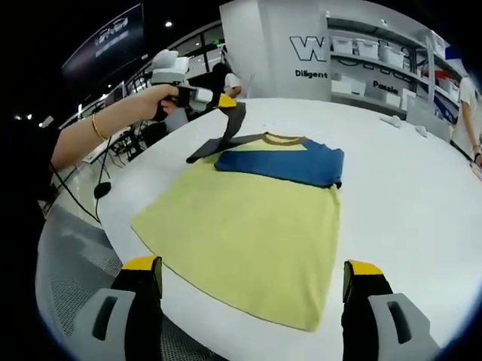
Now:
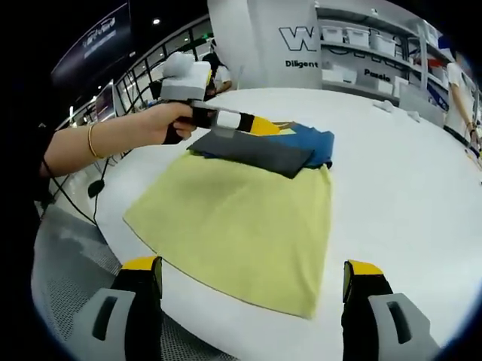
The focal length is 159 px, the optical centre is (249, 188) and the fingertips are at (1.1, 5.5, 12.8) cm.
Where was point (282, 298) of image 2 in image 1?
[287, 312]
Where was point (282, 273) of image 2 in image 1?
[288, 287]
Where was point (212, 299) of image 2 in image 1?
[217, 310]
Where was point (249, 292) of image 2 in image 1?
[255, 306]
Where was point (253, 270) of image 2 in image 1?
[260, 284]
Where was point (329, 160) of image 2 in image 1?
[339, 180]
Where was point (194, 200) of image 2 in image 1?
[203, 210]
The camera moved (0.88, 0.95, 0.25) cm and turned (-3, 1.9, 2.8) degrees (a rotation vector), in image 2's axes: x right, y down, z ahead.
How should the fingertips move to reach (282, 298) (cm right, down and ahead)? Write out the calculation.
In image 1: (287, 312)
Lens distortion: too large to triangulate
Depth: about 13.6 cm
Right of the camera: about 3.4 cm
Down from the camera: about 11.6 cm
Offset = (right, down, depth) - fingertips = (3.4, 11.6, 13.6) - (1.1, 5.5, 12.8) = (2.3, 6.1, 0.8) cm
If I closed now, would that point be between the fingertips? no
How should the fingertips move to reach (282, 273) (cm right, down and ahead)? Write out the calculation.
In image 1: (288, 287)
Lens distortion: too large to triangulate
Depth: about 15.7 cm
Right of the camera: about 3.7 cm
Down from the camera: about 9.5 cm
Offset = (right, down, depth) - fingertips = (3.7, 9.5, 15.7) - (1.1, 5.5, 12.8) = (2.6, 4.0, 2.9) cm
If I closed now, would that point be between the fingertips? no
